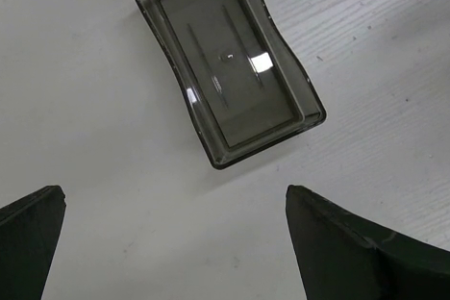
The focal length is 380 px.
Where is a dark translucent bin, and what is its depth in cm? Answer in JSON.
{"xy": [251, 96], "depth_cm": 30.5}
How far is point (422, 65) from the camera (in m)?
0.283
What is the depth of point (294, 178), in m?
0.302
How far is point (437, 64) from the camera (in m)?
0.281
